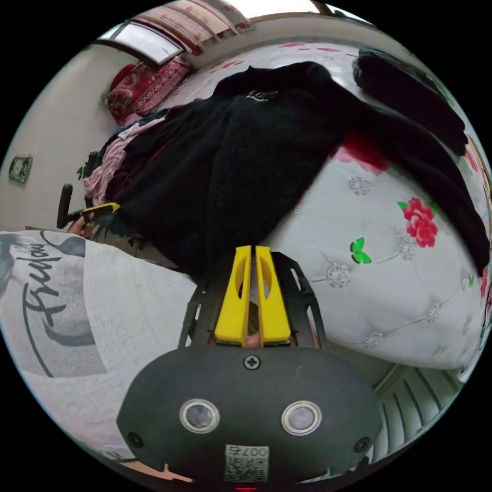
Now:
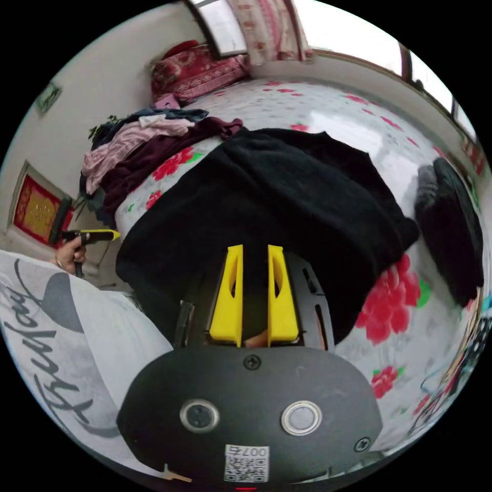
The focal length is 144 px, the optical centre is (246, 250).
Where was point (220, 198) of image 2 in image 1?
[198, 138]
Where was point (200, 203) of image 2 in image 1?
[186, 148]
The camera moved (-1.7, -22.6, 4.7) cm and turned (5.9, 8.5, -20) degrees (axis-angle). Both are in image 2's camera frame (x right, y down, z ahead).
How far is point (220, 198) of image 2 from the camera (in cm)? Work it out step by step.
In image 1: (198, 138)
Lens distortion: too large to triangulate
Estimated depth ≈ 32.7 cm
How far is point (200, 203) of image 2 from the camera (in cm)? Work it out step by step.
In image 1: (186, 148)
Lens distortion: too large to triangulate
Estimated depth ≈ 33.6 cm
